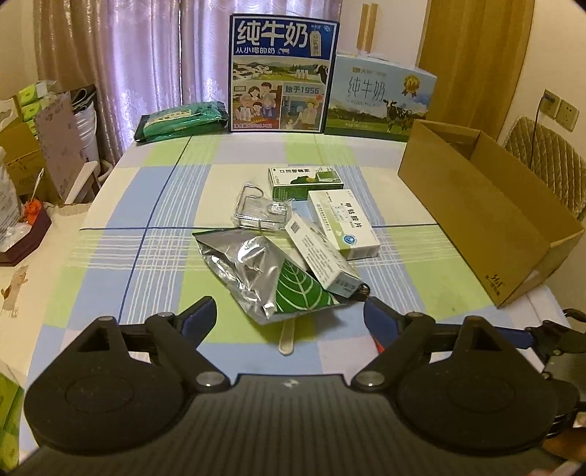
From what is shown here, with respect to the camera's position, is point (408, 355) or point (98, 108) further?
point (98, 108)

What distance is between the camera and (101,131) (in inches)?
48.73

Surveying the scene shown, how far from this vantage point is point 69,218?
0.726 m

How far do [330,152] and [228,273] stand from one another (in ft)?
1.241

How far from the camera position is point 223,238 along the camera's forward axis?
311 millimetres

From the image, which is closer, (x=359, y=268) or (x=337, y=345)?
(x=337, y=345)

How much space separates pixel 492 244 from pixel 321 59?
1.591 ft

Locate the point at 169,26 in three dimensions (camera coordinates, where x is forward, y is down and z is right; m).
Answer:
(0.996, -1.068, -0.627)

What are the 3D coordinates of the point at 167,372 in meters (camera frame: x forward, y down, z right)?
(0.058, 0.035, -0.032)

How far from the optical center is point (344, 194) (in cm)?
41.5

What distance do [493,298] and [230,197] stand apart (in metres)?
0.434

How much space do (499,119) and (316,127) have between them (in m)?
0.806

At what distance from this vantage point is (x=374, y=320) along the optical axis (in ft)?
0.392

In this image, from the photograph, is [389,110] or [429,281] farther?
[389,110]

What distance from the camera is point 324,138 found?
612 mm

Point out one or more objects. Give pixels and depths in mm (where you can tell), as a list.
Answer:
- table (153, 205): 397 mm
- foil pouch (263, 274): 259 mm
- white carton (342, 223): 370 mm
- slim carton (322, 256): 287 mm
- wooden stick (287, 334): 267 mm
- wire clip (256, 211)

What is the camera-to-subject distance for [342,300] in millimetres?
286

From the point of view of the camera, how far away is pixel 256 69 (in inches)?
19.61
